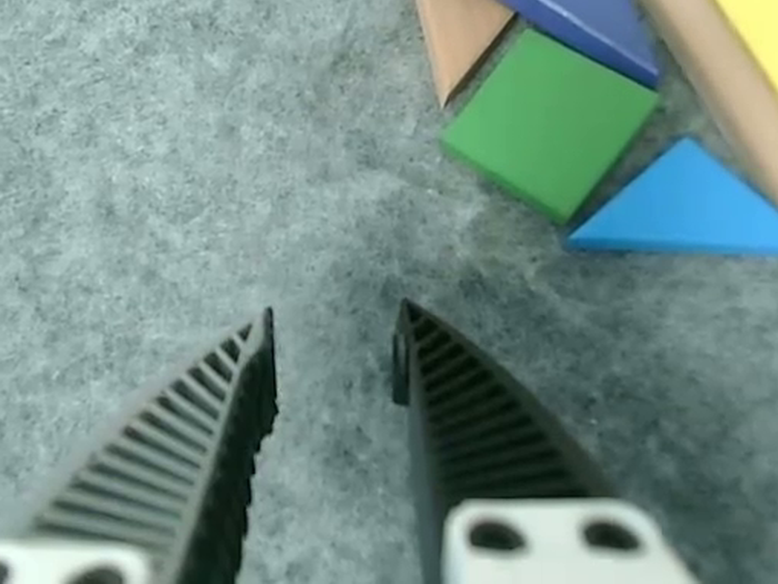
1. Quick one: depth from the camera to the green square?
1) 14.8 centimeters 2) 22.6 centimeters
1
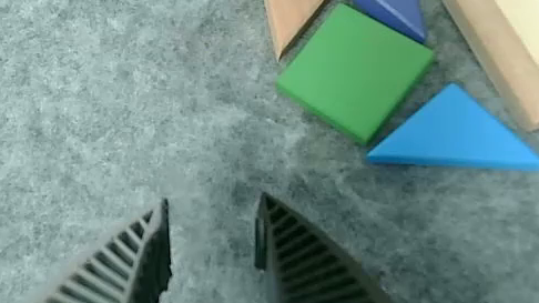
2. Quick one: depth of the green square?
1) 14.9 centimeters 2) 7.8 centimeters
1
